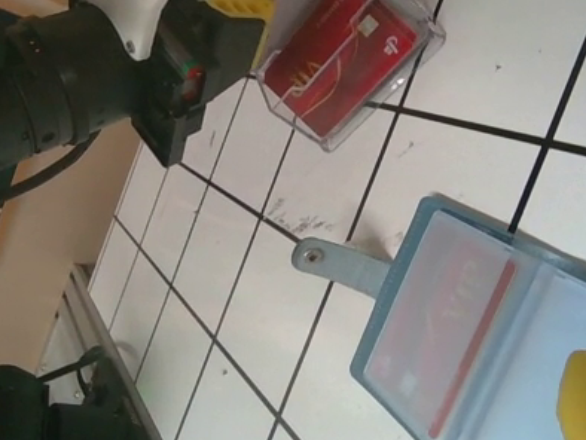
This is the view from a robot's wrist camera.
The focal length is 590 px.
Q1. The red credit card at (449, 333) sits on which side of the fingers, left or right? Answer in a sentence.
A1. Measured against the claw, the red credit card at (449, 333) lies right.

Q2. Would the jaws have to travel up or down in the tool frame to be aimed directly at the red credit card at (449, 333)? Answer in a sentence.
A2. For pointing at the red credit card at (449, 333), the required vertical shift in the gripper frame is down.

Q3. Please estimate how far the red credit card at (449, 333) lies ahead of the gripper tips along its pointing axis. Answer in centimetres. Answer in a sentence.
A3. The gripper's remaining advance to be level with the red credit card at (449, 333) is 13.4 cm.

